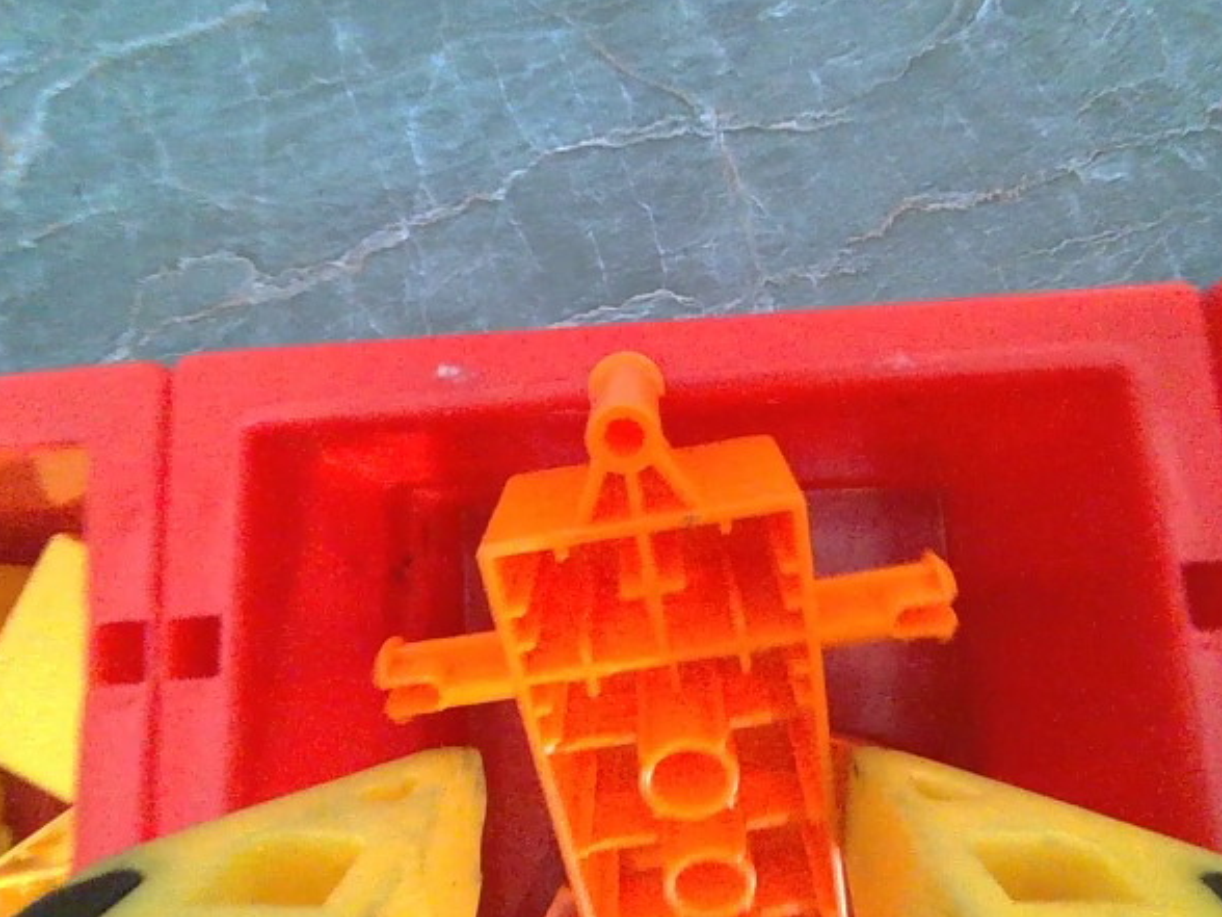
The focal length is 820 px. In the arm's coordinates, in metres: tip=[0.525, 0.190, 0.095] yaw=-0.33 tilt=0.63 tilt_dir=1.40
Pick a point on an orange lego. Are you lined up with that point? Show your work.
Orange lego: pixel (655, 612)
Spot straight below the gripper: (666, 787)
Gap right in the image: about 0.001 m
Gap up in the image: about 0.019 m
Image right, in the arm's axes = (cos(yaw), sin(yaw)) = (cos(-0.33), sin(-0.33)) = (0.946, -0.324)
Image up, in the arm's axes = (-sin(yaw), cos(yaw)) = (0.324, 0.946)
Move = gap right * image right + gap up * image up = 0.001 * (0.946, -0.324) + 0.019 * (0.324, 0.946) = (0.007, 0.018) m
New position = tip + move = (0.525, 0.190) + (0.007, 0.018) = (0.532, 0.208) m
Length of the move = sqrt(0.007^2 + 0.018^2) = 0.019 m
Lined up (within 0.02 m)? 0.019 < 0.02, so yes
